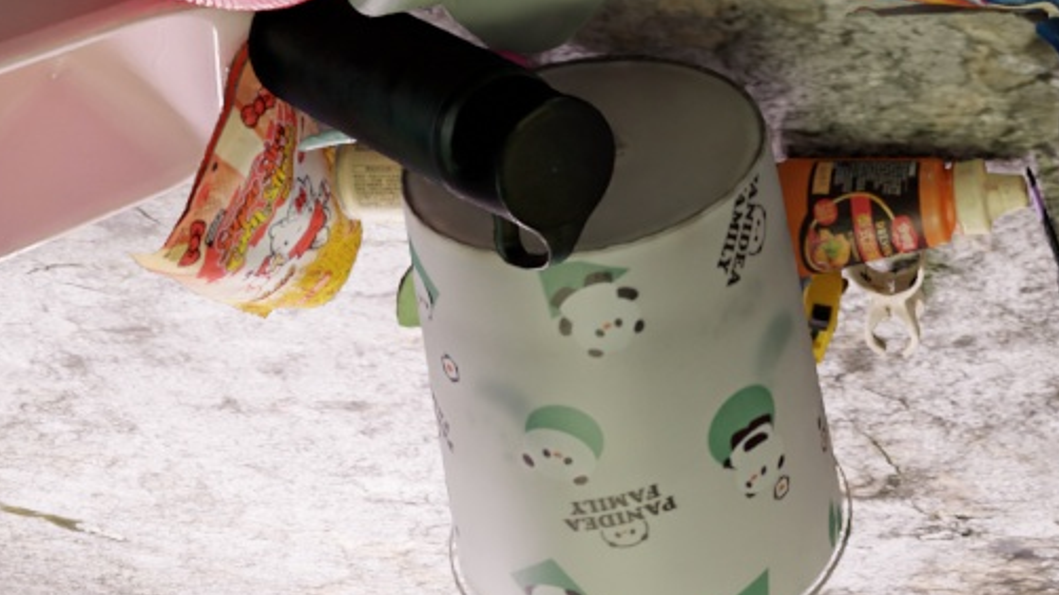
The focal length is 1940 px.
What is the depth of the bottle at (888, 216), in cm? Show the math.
Edge pixels: (788, 228), (1023, 177)
Real size parallel to the image plane ≈ 13.2 cm
Size in pixels = √((1023 − 788)² + (228 − 177)²) = 240 px
Depth = focal length × real size / size in pixels = 1940 × 13.2 / 240 = 106.7 cm
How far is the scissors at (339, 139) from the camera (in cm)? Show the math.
Edge pixels: (300, 147), (532, 59)
Real size parallel to the image plane ≈ 13.3 cm
Size in pixels = √((532 − 300)² + (147 − 59)²) = 248 px
Depth = focal length × real size / size in pixels = 1940 × 13.3 / 248 = 104.0 cm
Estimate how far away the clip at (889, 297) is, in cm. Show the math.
Edge pixels: (886, 257), (886, 353)
Real size parallel to the image plane ≈ 5.9 cm
Size in pixels = 353 − 257 = 96 px
Depth = focal length × real size / size in pixels = 1940 × 5.9 / 96 = 119.2 cm
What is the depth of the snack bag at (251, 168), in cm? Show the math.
Edge pixels: (244, 50), (140, 264)
Real size parallel to the image plane ≈ 13.2 cm
Size in pixels = √((244 − 140)² + (264 − 50)²) = 238 px
Depth = focal length × real size / size in pixels = 1940 × 13.2 / 238 = 107.6 cm
